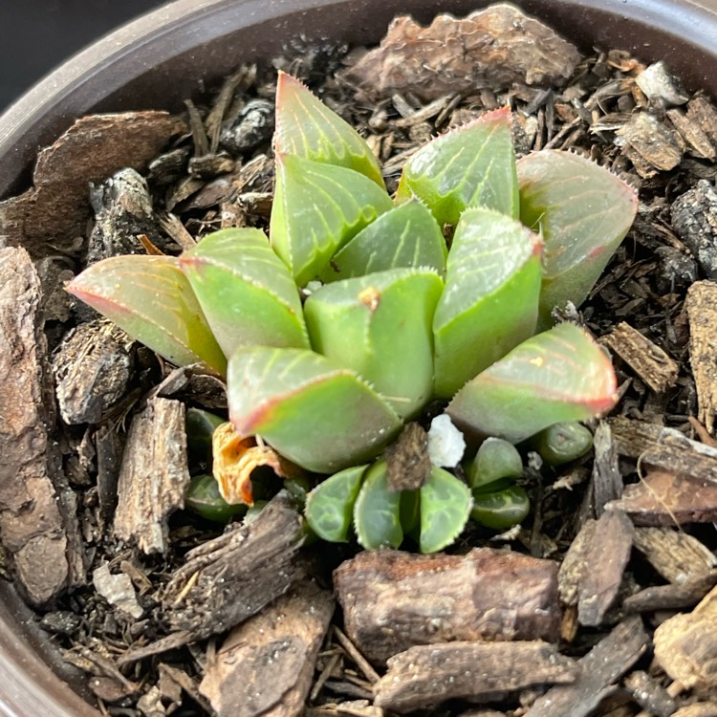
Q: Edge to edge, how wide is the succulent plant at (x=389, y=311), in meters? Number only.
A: 0.055
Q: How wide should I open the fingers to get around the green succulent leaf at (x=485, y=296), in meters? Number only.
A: 0.010
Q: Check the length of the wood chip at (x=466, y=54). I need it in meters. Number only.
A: 0.033
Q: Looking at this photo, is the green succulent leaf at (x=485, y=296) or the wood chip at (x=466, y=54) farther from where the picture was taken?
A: wood chip
